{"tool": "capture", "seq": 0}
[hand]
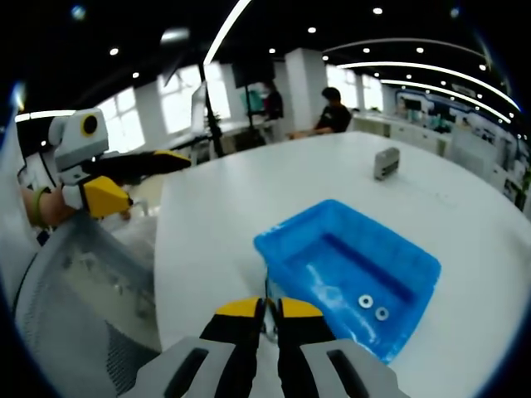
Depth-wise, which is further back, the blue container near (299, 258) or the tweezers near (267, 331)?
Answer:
blue container
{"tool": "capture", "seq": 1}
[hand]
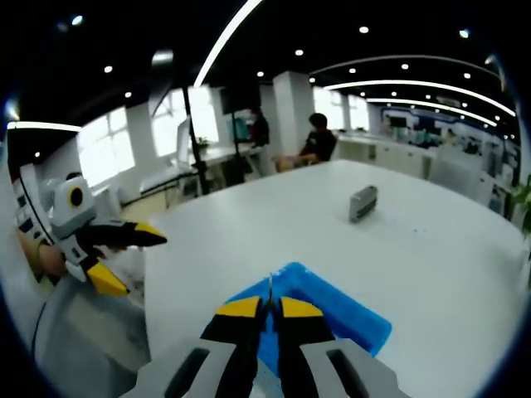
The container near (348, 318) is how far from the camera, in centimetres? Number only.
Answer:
17.1
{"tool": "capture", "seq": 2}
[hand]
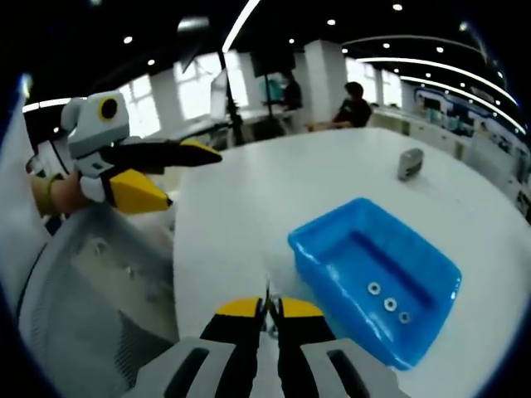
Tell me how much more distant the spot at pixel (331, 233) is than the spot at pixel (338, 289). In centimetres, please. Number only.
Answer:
8.3
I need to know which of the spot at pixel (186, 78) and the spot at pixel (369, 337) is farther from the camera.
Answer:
spot at pixel (186, 78)
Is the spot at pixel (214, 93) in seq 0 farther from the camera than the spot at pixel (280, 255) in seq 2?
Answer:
Yes.
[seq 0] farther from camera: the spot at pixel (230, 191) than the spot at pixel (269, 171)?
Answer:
No.
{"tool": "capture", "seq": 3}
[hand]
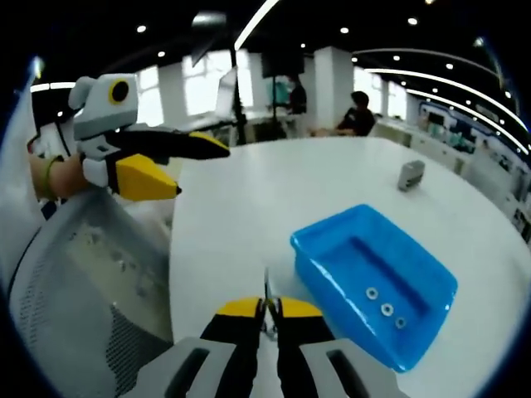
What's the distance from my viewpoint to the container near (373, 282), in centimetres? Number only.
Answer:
16.5
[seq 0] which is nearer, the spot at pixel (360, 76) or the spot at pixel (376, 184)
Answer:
spot at pixel (376, 184)
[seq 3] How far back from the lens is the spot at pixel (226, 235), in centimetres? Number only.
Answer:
25.4
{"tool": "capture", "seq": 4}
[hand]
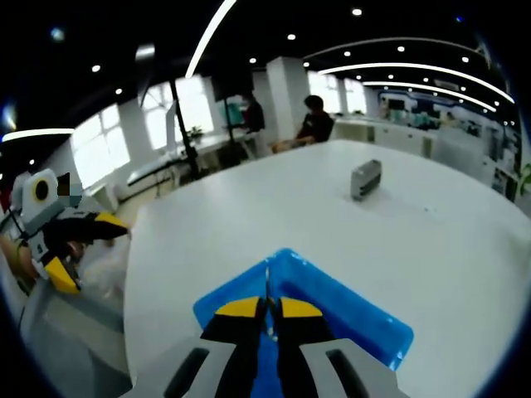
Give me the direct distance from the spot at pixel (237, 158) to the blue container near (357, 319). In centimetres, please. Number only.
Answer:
197.3
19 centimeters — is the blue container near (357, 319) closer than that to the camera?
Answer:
Yes.
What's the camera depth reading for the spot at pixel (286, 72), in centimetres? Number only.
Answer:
279.3
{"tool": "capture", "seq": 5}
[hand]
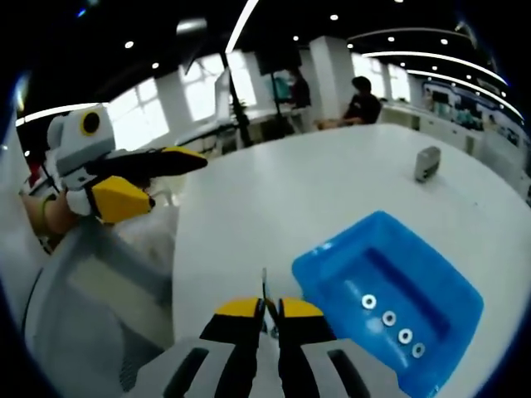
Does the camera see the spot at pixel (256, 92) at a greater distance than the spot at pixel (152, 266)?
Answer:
Yes.
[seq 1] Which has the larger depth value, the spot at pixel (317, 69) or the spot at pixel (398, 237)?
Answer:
spot at pixel (317, 69)
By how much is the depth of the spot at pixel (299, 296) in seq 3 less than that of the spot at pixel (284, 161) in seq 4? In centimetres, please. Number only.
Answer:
50.6
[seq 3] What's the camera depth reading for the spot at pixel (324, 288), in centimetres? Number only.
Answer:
13.8
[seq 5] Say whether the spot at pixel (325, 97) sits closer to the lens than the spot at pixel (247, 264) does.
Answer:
No.
